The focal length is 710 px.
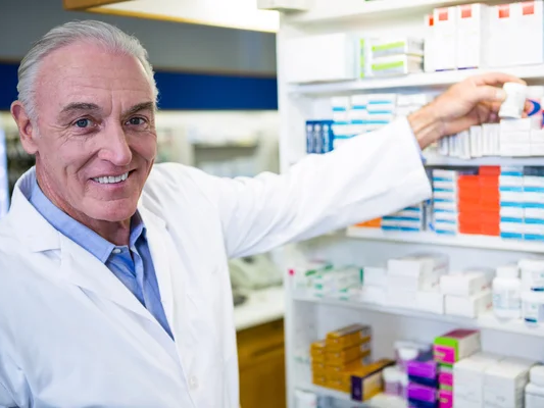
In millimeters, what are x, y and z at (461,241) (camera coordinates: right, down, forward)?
(657, 129, 2437)

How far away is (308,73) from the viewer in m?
2.68

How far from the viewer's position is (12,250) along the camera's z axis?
186cm

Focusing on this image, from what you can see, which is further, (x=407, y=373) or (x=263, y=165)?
(x=263, y=165)

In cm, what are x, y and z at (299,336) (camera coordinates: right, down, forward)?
(12, 57, 303)

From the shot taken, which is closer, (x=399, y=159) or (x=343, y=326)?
(x=399, y=159)

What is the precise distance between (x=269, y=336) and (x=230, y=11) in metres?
2.52

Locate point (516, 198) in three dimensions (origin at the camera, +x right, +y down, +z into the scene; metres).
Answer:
(0.80, -0.02, 2.30)

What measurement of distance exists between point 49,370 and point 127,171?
1.77 ft

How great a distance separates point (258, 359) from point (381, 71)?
8.79 feet

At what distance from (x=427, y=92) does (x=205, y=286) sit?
1.14 m

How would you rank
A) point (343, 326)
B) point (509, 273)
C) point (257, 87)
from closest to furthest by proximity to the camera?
point (509, 273), point (343, 326), point (257, 87)

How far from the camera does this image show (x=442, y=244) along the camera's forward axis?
98.8 inches

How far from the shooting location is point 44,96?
1.82m

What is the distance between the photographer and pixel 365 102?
260 centimetres

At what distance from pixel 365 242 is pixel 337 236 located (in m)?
0.12

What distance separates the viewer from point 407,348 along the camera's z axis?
2698mm

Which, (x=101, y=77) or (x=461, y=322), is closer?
(x=101, y=77)

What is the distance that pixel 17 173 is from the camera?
4.32 metres

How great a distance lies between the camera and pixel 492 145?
230 cm

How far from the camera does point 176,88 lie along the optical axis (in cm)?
467

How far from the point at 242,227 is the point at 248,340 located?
97.7 inches

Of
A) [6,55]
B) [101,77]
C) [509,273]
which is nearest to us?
[101,77]
